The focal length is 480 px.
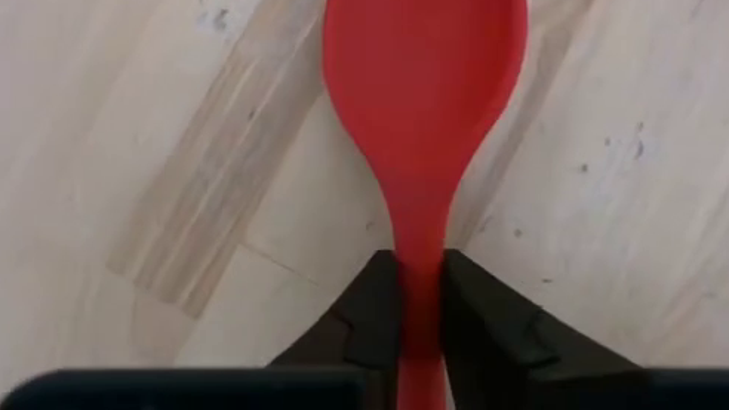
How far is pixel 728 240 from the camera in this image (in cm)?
9.8

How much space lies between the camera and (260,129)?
10.2cm

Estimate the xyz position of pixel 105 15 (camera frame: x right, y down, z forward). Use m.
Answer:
(-0.057, -0.042, 0.103)

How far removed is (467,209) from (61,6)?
0.100 m

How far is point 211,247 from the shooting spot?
0.102 meters

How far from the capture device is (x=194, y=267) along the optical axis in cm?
10.3

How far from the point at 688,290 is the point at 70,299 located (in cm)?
13.1

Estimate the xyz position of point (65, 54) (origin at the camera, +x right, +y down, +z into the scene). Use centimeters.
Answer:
(-6.6, -3.3, 10.4)

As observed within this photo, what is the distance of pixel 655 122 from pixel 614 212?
0.82 inches

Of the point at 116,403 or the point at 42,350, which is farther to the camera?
the point at 42,350

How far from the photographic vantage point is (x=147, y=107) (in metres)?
0.103

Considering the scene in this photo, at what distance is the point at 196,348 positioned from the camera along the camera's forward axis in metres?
0.103

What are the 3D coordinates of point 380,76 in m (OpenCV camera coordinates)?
(0.003, -0.026, 0.094)

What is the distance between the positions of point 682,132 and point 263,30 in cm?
9.1

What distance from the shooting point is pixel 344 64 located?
94 millimetres

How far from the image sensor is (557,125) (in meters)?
0.099

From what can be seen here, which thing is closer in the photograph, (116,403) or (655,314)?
(116,403)

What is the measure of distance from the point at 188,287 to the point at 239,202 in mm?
21

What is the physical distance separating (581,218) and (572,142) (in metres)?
0.016

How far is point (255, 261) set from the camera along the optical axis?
0.102 metres
